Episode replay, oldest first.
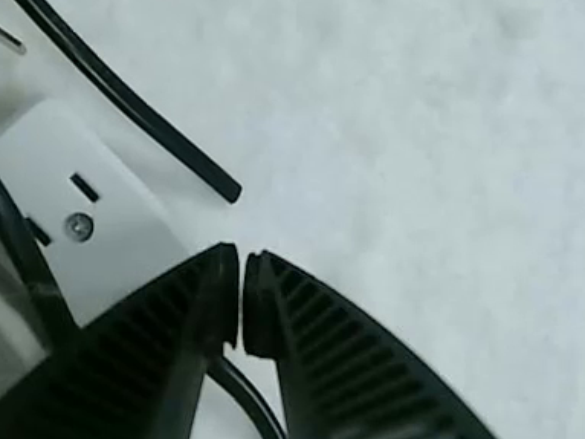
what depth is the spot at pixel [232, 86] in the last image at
Roughly 15.8 cm.

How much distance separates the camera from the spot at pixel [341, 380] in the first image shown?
Roughly 9.6 cm.

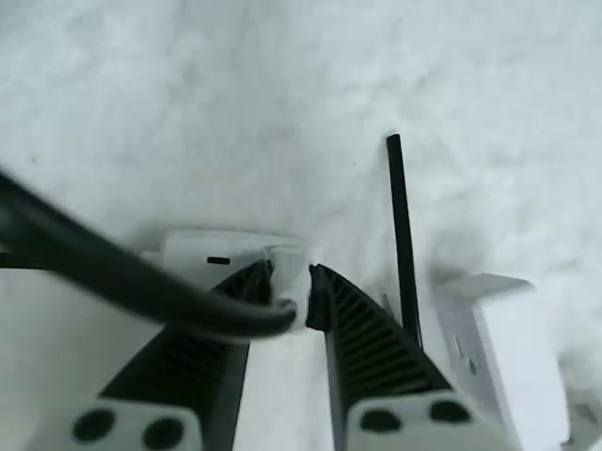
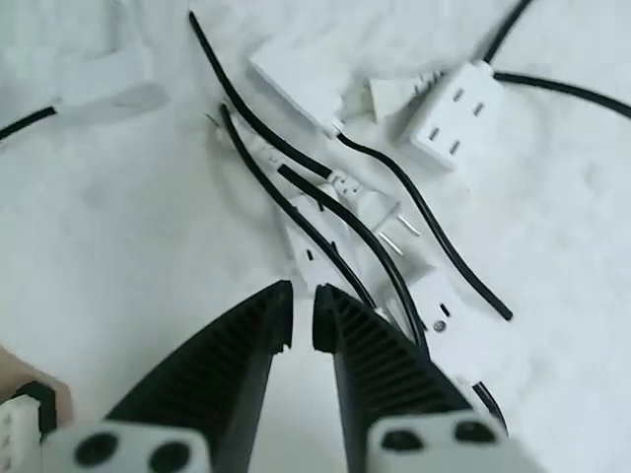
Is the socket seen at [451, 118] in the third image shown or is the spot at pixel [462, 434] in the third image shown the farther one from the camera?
The socket seen at [451, 118] in the third image shown.

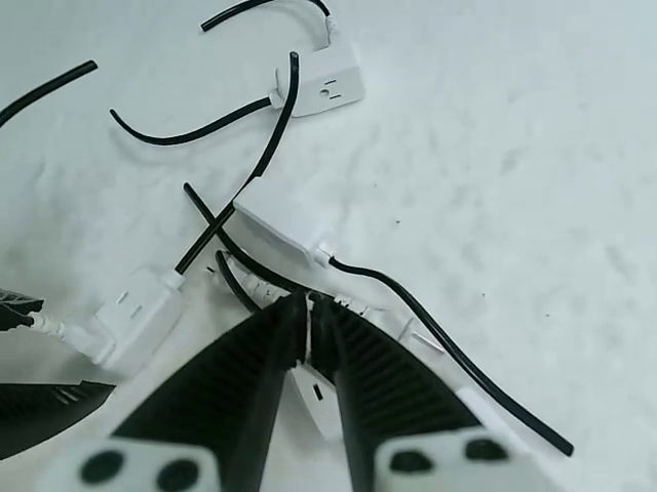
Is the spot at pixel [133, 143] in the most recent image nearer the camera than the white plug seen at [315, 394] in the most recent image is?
Nope.

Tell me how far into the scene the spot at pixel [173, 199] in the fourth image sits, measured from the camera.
Roughly 27.3 cm.

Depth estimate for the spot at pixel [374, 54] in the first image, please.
Roughly 16.5 cm.

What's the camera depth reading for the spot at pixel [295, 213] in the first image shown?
Roughly 15.8 cm.

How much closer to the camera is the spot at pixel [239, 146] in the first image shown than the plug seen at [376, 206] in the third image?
5.4 cm.

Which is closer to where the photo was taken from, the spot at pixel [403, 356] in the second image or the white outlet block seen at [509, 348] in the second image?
The spot at pixel [403, 356] in the second image.

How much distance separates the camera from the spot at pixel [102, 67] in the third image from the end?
Roughly 13.4 cm.

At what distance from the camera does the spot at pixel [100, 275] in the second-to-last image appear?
Roughly 23.3 cm.

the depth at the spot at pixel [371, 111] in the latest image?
Roughly 26.8 cm.

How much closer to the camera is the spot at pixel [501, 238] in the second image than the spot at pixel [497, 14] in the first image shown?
2.6 cm.

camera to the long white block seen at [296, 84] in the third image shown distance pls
Roughly 20.3 cm.

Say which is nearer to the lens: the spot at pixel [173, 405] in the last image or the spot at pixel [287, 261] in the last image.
The spot at pixel [173, 405] in the last image.

